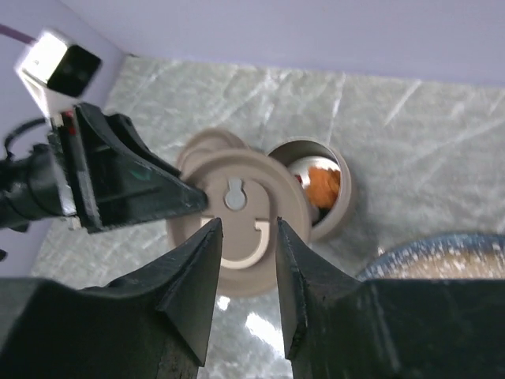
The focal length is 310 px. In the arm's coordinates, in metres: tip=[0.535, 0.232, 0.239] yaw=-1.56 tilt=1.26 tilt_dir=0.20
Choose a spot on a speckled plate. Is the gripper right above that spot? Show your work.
Speckled plate: pixel (451, 256)
Where the gripper would land: (362, 265)
Gap right in the image ≈ 0.083 m
Gap up in the image ≈ 0.003 m
Image right, in the arm's axes = (cos(yaw), sin(yaw)) = (cos(-1.56), sin(-1.56)) = (0.011, -1.000)
Image up, in the arm's axes = (-sin(yaw), cos(yaw)) = (1.000, 0.011)
Move = gap right × image right + gap up × image up = 0.083 × (0.011, -1.000) + 0.003 × (1.000, 0.011) = (0.004, -0.083) m
Target = tip + move = (0.535, 0.232) + (0.004, -0.083) = (0.539, 0.149) m
Distance to move = √(0.004² + (-0.083)²) = 0.083 m
Lined up (within 0.02 m)? 0.083 ≥ 0.02, so no
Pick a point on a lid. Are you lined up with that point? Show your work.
Lid: pixel (251, 189)
Where the gripper would land: (362, 265)
Gap right in the image ≈ -0.044 m
Gap up in the image ≈ 0.046 m
Image right, in the arm's axes = (cos(yaw), sin(yaw)) = (cos(-1.56), sin(-1.56)) = (0.011, -1.000)
Image up, in the arm's axes = (-sin(yaw), cos(yaw)) = (1.000, 0.011)
Move = gap right × image right + gap up × image up = -0.044 × (0.011, -1.000) + 0.046 × (1.000, 0.011) = (0.046, 0.045) m
Target = tip + move = (0.535, 0.232) + (0.046, 0.045) = (0.581, 0.277) m
Distance to move = √(0.046² + 0.045²) = 0.064 m
Lined up (within 0.02 m)? 0.064 ≥ 0.02, so no
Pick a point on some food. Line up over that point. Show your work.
Food: pixel (323, 189)
Where the gripper would land: (362, 265)
Gap right in the image ≈ -0.015 m
Gap up in the image ≈ 0.069 m
Image right, in the arm's axes = (cos(yaw), sin(yaw)) = (cos(-1.56), sin(-1.56)) = (0.011, -1.000)
Image up, in the arm's axes = (-sin(yaw), cos(yaw)) = (1.000, 0.011)
Move = gap right × image right + gap up × image up = -0.015 × (0.011, -1.000) + 0.069 × (1.000, 0.011) = (0.069, 0.016) m
Target = tip + move = (0.535, 0.232) + (0.069, 0.016) = (0.604, 0.248) m
Distance to move = √(0.069² + 0.016²) = 0.071 m
Lined up to begin with (within 0.02 m)? 0.071 ≥ 0.02, so no
